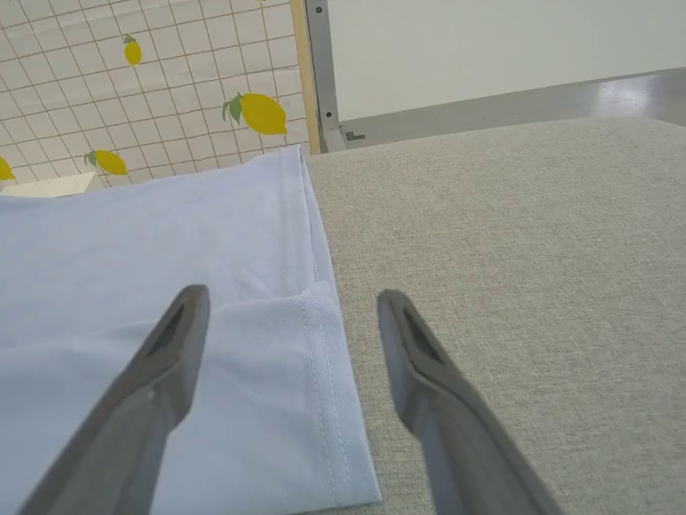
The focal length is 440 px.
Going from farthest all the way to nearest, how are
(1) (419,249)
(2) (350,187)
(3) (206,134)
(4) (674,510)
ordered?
(3) (206,134)
(2) (350,187)
(1) (419,249)
(4) (674,510)

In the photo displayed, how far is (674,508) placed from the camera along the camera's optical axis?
16.6 centimetres

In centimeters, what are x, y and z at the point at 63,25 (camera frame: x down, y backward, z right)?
(-40.1, -68.4, -47.6)

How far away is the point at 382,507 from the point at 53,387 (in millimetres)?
168

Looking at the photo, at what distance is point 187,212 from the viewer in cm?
32.6

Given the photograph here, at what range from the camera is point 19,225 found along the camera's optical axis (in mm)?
337

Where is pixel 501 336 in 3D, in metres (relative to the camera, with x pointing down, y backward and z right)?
(0.038, -0.222, 0.075)

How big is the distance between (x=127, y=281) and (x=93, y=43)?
0.66 meters

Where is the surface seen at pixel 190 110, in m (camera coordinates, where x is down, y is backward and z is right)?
(-0.286, -0.819, -0.294)

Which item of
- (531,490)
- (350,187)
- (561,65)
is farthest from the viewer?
(561,65)

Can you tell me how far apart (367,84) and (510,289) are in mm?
875

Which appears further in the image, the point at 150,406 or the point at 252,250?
the point at 252,250

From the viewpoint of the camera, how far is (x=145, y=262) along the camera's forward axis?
0.28 meters

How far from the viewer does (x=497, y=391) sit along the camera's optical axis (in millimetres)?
200

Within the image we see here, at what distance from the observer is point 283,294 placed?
247 millimetres

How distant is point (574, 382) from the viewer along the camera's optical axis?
0.668ft

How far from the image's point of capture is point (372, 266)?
26.4 cm

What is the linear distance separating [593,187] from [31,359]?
0.36 metres

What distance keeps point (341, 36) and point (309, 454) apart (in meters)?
0.94

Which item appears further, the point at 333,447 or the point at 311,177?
the point at 311,177

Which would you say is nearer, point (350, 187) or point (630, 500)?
point (630, 500)

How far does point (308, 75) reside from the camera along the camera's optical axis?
0.81 meters

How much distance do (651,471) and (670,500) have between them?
0.01 metres
